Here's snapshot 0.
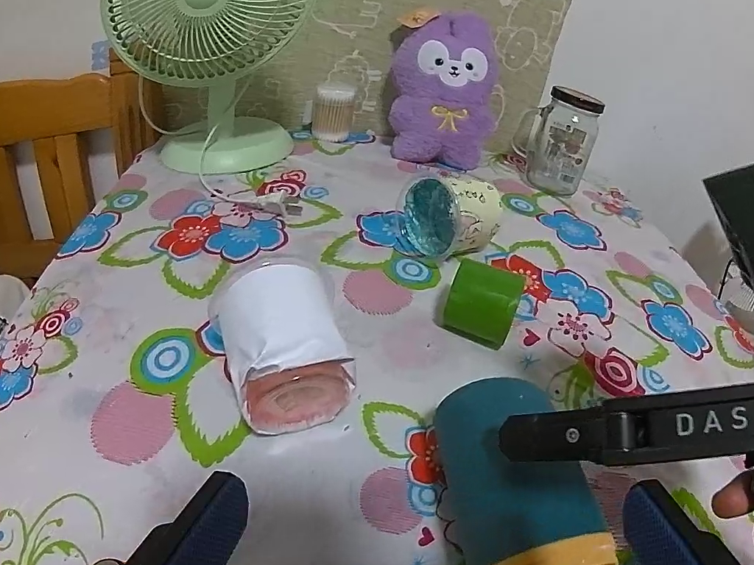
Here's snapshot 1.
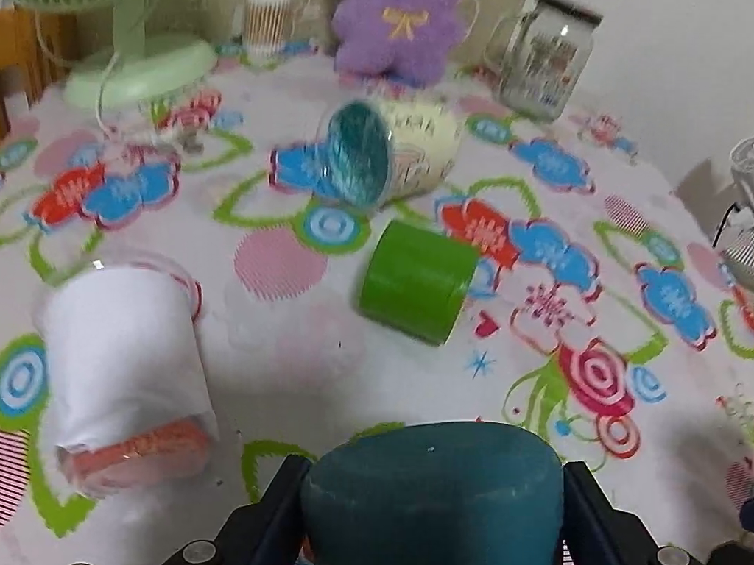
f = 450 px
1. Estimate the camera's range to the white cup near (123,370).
0.122 meters
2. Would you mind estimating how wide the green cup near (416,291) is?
0.046 meters
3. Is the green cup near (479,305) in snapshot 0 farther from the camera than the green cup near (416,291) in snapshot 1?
Yes
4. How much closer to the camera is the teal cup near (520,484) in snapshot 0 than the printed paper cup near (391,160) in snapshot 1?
0.063 meters
